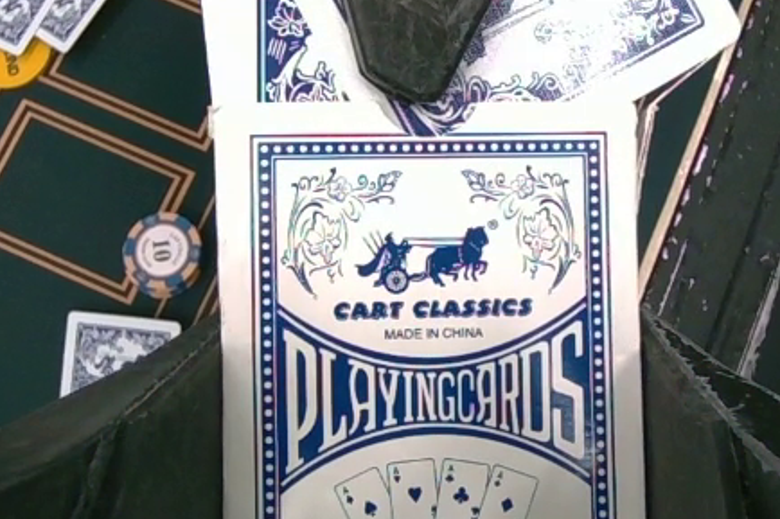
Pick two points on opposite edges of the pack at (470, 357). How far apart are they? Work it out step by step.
True size ≈ 6.3 cm
Endpoints: (224, 363), (640, 353)
Apparent size = √((640 − 224)² + (363 − 353)²) = 416 px
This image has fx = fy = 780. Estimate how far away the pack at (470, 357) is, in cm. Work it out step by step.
Depth = focal length × true size / apparent size = 780 × 6.3 / 416 = 11.8 cm
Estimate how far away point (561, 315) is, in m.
0.12
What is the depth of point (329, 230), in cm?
12.1
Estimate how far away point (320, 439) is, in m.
0.08
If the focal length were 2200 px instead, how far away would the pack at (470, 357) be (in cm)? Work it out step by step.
Depth = focal length × true size / apparent size = 2200 × 6.3 / 416 = 33.3 cm
